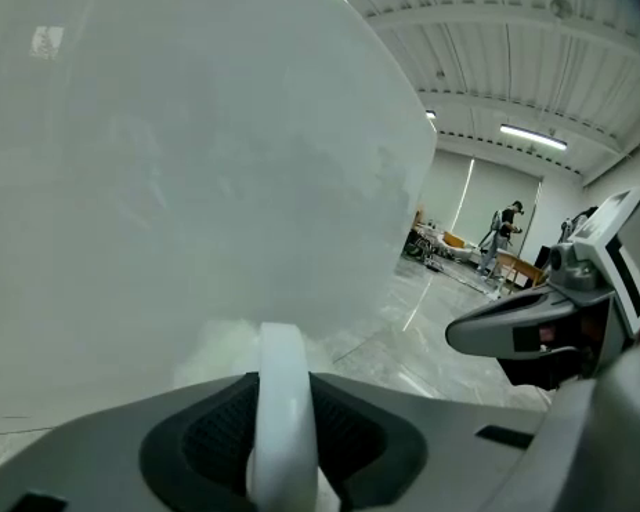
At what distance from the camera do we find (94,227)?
0.09m

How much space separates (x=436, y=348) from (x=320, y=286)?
1.568 ft

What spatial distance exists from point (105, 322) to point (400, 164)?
20.02 inches

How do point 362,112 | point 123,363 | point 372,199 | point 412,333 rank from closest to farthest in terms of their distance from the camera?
point 123,363, point 362,112, point 372,199, point 412,333

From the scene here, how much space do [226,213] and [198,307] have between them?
0.328 feet

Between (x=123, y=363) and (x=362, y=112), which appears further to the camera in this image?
(x=362, y=112)

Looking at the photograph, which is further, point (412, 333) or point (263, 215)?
point (412, 333)

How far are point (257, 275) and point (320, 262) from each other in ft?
0.37

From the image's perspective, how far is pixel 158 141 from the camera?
11.0 cm

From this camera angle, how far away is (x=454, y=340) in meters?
0.17

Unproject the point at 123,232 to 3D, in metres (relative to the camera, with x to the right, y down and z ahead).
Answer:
(-0.139, -0.021, 0.110)

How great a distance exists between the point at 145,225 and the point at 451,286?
1808 millimetres

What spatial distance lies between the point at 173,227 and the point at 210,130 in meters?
0.08

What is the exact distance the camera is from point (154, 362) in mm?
159

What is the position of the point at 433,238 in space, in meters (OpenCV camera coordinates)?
(2.485, -0.411, 4.497)

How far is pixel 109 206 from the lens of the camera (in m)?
0.10

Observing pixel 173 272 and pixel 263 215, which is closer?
pixel 173 272

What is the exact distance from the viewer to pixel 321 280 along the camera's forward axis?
340mm

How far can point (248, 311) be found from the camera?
0.789ft

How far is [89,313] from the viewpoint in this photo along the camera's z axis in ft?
0.33

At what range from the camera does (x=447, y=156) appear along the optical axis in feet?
15.66

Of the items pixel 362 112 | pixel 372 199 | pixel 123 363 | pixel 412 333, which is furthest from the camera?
pixel 412 333

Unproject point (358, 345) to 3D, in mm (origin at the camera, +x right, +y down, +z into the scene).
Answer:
(99, 215, 486)
